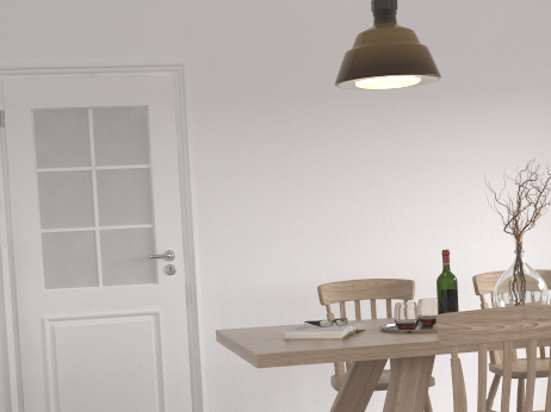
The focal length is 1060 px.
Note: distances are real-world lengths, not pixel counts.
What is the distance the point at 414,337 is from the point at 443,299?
0.35 meters

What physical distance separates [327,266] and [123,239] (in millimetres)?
1115

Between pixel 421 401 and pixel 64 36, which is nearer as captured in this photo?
pixel 421 401

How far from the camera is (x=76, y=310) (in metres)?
5.52

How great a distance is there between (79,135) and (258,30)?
43.6 inches

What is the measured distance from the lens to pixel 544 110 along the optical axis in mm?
6062

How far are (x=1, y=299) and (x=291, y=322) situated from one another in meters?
1.54

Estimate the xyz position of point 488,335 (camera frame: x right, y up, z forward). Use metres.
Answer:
(0.62, -0.38, 3.09)

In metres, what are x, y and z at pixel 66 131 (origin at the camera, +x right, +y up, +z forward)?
(-1.09, 0.39, 5.56)

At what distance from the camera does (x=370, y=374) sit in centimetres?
438

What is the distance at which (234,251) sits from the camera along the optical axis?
224 inches

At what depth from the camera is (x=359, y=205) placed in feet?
19.1

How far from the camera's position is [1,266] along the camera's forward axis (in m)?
5.44

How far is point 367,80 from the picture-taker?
4070 millimetres

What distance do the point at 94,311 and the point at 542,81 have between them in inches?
111

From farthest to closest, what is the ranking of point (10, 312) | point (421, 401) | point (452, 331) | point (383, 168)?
1. point (383, 168)
2. point (10, 312)
3. point (421, 401)
4. point (452, 331)

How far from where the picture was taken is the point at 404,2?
19.4 ft

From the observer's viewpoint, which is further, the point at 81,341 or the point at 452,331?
the point at 81,341

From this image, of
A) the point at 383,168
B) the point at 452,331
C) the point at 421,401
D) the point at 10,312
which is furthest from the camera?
the point at 383,168

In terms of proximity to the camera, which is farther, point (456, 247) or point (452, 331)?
point (456, 247)

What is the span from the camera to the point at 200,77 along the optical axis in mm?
5684

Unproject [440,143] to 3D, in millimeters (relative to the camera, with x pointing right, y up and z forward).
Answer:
(918, 345, 5936)

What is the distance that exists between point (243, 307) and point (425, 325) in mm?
1675
